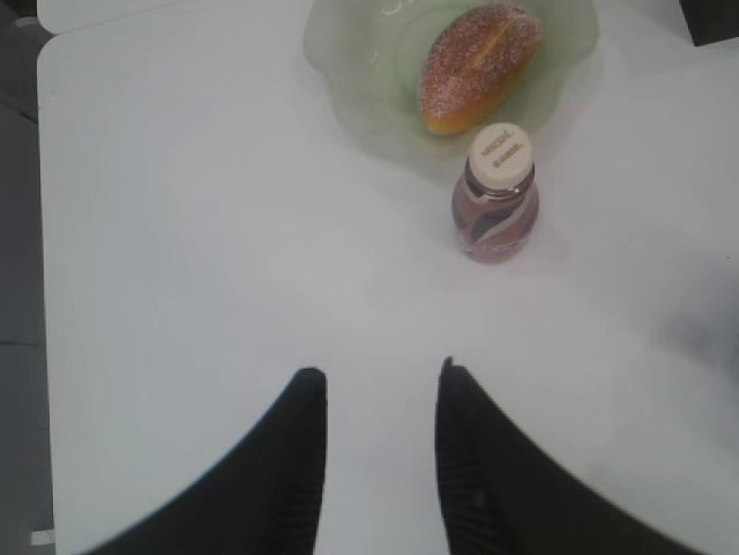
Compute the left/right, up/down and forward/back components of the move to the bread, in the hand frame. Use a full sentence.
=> Expressed in the hand's own frame, the displacement to the bread is 7.6 cm to the right, 6.3 cm up and 33.2 cm forward.
